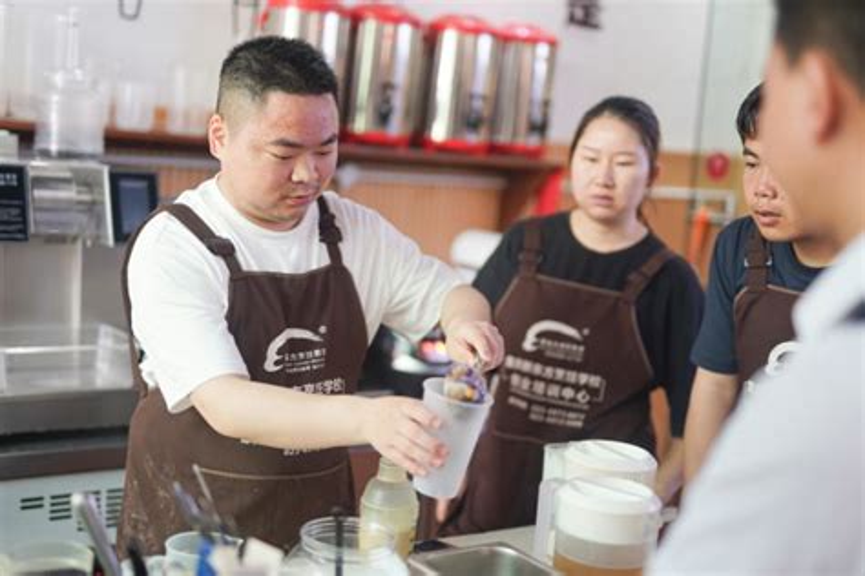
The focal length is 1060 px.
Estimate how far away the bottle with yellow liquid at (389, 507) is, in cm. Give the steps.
Opposite edges: (383, 456), (368, 550)
True size ≈ 13.9 cm
Apparent size = √((383 − 368)² + (550 − 456)²) = 95 px
Distance = focal length × true size ÷ apparent size = 1060 × 13.9 ÷ 95 = 155.1 cm
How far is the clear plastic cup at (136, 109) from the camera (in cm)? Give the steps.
Opposite edges: (133, 80), (133, 130)
True size ≈ 14.4 cm
Apparent size = 130 − 80 = 50 px
Distance = focal length × true size ÷ apparent size = 1060 × 14.4 ÷ 50 = 305.3 cm
